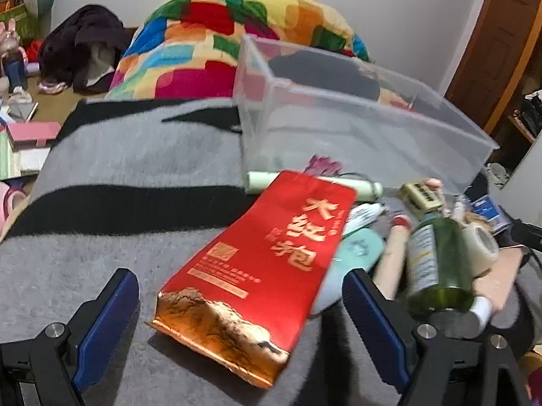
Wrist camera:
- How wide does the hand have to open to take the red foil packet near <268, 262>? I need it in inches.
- 2.1 inches
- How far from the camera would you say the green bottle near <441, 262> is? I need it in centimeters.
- 11.8 centimeters
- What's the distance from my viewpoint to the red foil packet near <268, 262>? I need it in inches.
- 4.7 inches
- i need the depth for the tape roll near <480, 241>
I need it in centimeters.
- 14.7 centimeters
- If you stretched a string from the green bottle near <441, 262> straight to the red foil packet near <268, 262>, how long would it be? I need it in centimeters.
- 9.3 centimeters
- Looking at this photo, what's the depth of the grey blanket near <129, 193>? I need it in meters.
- 0.167 meters
